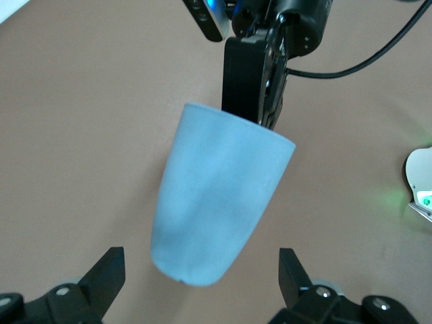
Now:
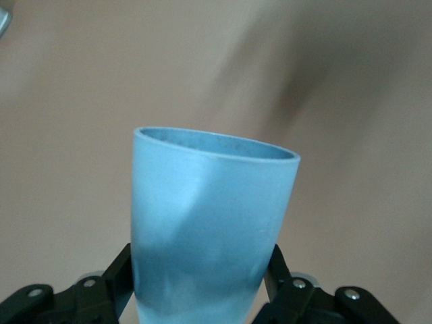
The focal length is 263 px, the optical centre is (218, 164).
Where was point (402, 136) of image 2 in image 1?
[277, 211]
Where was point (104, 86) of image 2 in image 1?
[29, 162]
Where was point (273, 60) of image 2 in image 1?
hidden
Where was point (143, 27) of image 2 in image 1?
[73, 117]
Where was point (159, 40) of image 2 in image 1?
[86, 128]
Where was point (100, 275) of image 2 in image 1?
on the gripper
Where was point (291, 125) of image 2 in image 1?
hidden
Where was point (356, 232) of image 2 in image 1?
[246, 291]
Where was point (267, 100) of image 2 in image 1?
hidden
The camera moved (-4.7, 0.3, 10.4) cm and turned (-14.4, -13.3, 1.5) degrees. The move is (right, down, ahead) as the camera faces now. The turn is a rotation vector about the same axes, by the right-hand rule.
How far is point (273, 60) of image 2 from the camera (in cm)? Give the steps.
Match in image 1: hidden, so can't triangulate
Estimated depth: about 42.0 cm
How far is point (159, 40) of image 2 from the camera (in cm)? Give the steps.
Match in image 1: (86, 128)
Lens distortion: small
Corrected for the turn = (86, 128) rotated by (14.4, 13.3, -1.5) degrees = (148, 66)
Parallax in y = 66 - 40 = 26 px
Pixels from centre = 66 - 164 = -98 px
Depth = (focal length * move down - pixels from centre * move ahead) / parallax = (263 * 0.3 - (-98) * 10.4) / 26 = (78.9 - (-1019.2)) / 26 = 1098.1 / 26 = 42.2 cm
